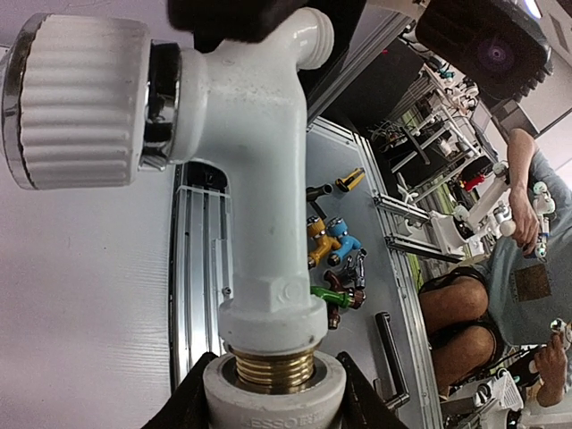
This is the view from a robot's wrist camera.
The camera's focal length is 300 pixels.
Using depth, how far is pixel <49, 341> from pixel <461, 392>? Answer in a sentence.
A straight line from pixel <49, 341> to pixel <461, 392> would be 227.3 centimetres long.
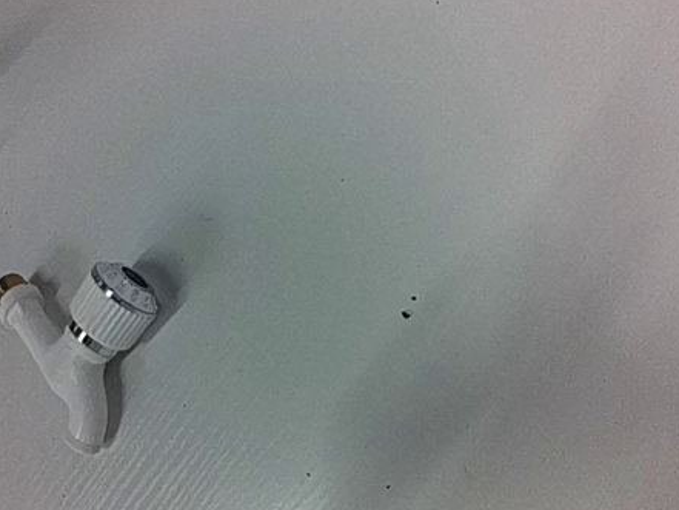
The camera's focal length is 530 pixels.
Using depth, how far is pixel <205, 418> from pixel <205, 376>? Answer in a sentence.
A straight line from pixel <205, 418> to pixel <205, 376> would be 2.0 centimetres long.
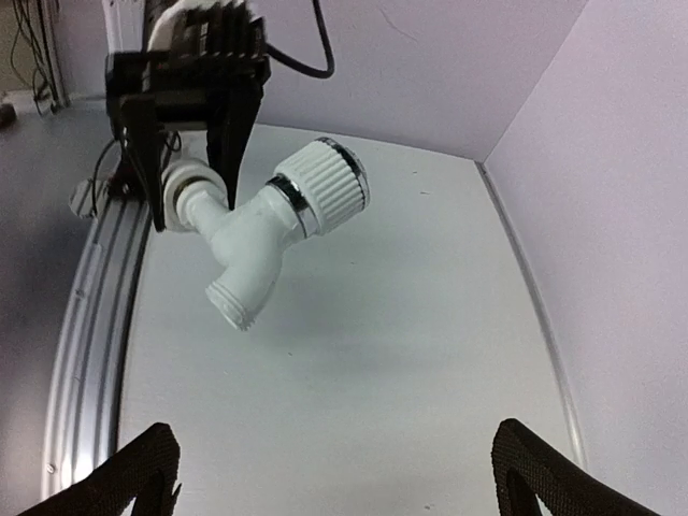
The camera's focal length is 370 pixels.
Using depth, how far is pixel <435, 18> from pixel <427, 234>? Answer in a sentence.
A straight line from pixel <435, 18> to pixel <427, 234> would be 43.5 centimetres long.
